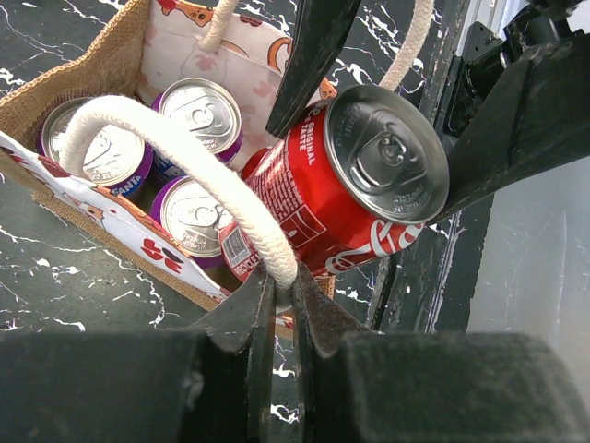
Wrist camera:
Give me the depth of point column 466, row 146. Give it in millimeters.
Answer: 138
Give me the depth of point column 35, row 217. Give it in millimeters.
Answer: 291
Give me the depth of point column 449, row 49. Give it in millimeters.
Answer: 511
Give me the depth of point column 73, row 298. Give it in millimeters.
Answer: 292
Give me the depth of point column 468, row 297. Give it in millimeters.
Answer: 446
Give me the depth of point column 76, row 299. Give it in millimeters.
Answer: 293
